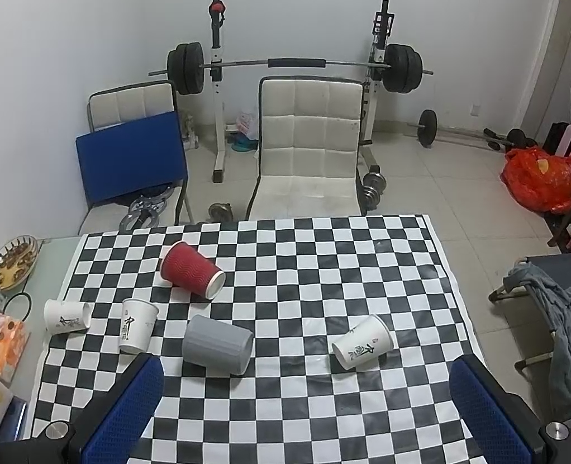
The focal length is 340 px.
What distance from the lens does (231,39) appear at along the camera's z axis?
1.948m

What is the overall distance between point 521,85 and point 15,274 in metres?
3.385

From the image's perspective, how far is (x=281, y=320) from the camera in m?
0.616

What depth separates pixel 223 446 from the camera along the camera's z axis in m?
0.452

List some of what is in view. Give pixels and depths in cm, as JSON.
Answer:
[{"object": "grey cup", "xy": [218, 346], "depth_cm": 50.2}, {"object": "red ribbed cup", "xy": [191, 269], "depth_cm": 61.3}]

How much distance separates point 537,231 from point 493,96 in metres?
1.226

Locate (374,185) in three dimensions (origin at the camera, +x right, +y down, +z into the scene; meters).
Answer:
(0.497, -0.265, 1.903)

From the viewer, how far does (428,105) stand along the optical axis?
2.427 m

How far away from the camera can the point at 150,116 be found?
4.239ft

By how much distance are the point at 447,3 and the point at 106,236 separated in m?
2.448

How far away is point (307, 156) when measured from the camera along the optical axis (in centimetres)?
135.9

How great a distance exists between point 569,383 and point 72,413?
1.592 m

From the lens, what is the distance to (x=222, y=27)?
6.168 ft

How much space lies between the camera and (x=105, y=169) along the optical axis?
1.259m

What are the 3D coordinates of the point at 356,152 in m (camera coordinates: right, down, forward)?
(0.277, -0.320, 1.335)

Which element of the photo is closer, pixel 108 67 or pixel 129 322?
pixel 129 322

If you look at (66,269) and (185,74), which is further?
(185,74)

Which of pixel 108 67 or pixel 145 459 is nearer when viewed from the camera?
pixel 145 459
